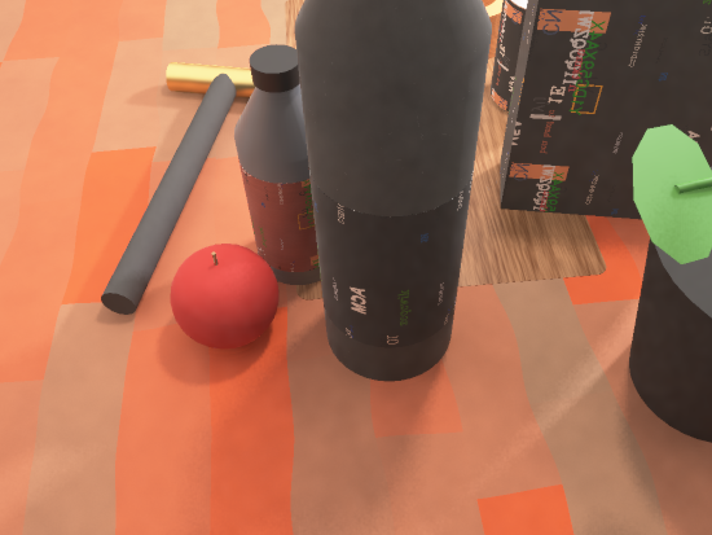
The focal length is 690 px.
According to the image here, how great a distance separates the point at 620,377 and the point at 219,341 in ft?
0.870

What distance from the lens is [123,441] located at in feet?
1.431

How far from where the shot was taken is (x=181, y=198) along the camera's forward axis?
0.552m

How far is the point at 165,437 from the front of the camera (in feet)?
1.433

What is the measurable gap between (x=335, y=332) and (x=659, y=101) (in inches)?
10.57

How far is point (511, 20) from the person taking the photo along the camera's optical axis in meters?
0.575

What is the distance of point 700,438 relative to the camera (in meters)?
0.421

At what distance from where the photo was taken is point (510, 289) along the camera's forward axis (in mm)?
505

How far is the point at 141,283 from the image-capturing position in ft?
1.630

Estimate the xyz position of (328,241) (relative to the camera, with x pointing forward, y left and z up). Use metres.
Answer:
(0.379, 0.015, 0.014)

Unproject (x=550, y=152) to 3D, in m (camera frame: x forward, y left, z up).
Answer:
(0.508, -0.144, 0.085)

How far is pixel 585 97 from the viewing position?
1.540 feet

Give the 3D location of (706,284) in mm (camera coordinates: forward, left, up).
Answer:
(344, -177, -9)

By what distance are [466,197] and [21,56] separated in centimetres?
56.7

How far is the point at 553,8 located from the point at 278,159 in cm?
19.4

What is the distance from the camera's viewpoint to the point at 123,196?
582 mm

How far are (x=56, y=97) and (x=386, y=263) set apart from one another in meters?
0.460
